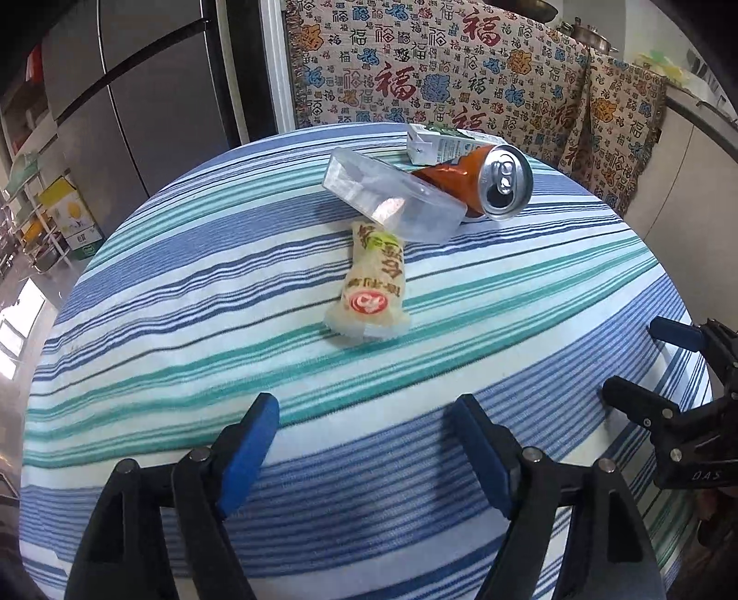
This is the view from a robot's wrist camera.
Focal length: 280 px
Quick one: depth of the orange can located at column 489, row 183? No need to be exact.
Approximately 16 cm.

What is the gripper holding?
Nothing; its jaws are open.

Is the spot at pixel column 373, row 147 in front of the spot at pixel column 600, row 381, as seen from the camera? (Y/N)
N.

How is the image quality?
The scene is lit well enough to see clearly, with some wide-angle distortion and dark corners.

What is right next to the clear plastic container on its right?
An orange drink can lying on its side is next to it.

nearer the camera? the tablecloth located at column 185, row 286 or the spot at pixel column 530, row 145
The tablecloth located at column 185, row 286.

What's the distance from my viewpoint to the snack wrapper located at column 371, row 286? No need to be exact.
Approximately 13 cm.

